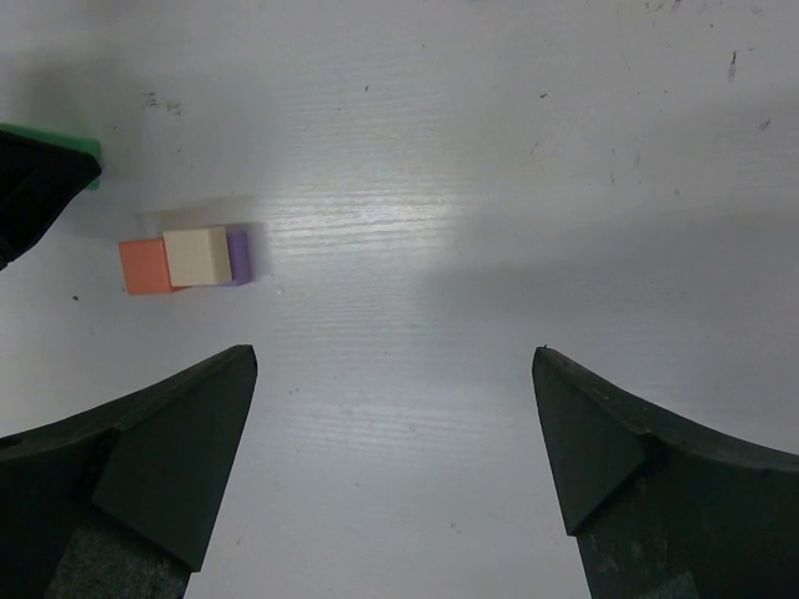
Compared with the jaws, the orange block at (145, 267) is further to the left in the image.
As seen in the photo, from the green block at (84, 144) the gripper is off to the right.
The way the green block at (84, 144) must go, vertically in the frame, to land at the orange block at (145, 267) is down.
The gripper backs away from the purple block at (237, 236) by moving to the right.
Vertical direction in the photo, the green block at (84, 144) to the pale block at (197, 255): down.
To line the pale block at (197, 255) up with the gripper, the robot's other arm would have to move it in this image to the right.
